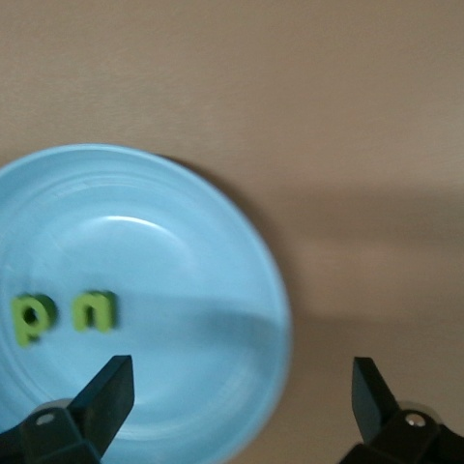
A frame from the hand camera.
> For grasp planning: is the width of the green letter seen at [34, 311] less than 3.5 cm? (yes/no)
Yes
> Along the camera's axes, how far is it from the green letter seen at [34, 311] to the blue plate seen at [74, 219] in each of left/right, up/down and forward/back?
Right 3.1 cm, up 5.6 cm, back 1.2 cm
